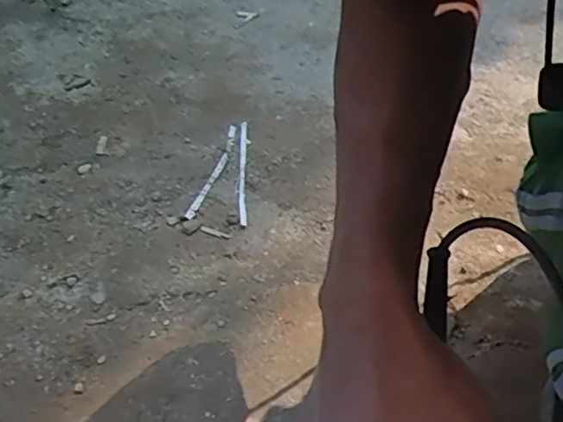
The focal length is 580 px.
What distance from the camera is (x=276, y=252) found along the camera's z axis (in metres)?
0.663

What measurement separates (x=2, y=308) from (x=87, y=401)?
0.175 metres

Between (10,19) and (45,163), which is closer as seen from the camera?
(45,163)

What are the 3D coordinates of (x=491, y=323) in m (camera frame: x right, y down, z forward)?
(0.204, 0.110, 0.566)

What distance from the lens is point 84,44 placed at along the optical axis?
1.037 meters

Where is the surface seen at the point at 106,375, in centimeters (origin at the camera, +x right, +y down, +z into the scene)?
(-16.5, 15.6, 54.8)

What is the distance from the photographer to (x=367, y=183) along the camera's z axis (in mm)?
299

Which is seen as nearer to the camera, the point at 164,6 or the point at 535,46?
the point at 535,46

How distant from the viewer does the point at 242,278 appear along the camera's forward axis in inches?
25.06

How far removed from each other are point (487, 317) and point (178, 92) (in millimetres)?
594

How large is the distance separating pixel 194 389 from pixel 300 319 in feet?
0.414

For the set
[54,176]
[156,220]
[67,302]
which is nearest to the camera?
[67,302]

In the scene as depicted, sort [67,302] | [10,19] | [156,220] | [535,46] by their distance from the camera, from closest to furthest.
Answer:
[67,302] < [156,220] < [535,46] < [10,19]

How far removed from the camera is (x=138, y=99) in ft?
3.025

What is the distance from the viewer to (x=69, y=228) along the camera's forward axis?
0.711 m

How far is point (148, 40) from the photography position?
1.055 meters

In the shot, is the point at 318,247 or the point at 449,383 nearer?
the point at 449,383

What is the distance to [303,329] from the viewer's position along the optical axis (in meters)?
0.578

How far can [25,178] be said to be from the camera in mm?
789

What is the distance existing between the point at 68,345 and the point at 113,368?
2.41 inches

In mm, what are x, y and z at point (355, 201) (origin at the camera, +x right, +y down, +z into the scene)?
(38, -5, 295)

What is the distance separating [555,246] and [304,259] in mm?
303

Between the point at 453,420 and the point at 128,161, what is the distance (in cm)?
64.6
